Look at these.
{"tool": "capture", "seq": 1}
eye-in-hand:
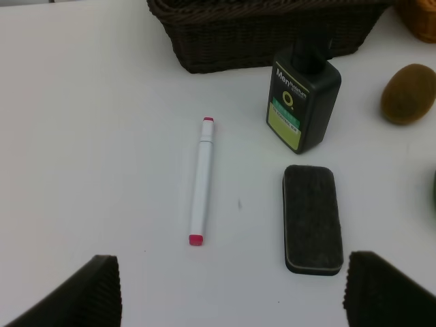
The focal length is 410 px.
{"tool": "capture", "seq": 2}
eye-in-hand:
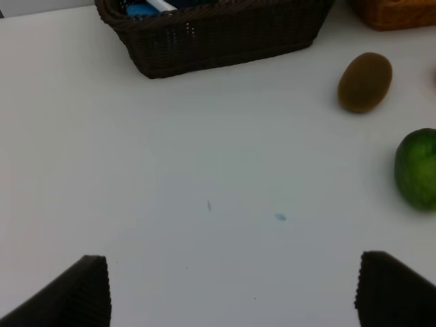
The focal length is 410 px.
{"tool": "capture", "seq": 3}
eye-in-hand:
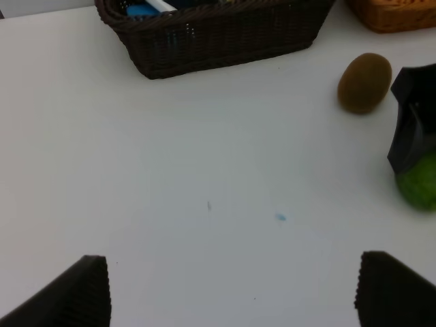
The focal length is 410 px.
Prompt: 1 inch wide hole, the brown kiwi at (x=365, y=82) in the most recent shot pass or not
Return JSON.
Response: {"answer": false}

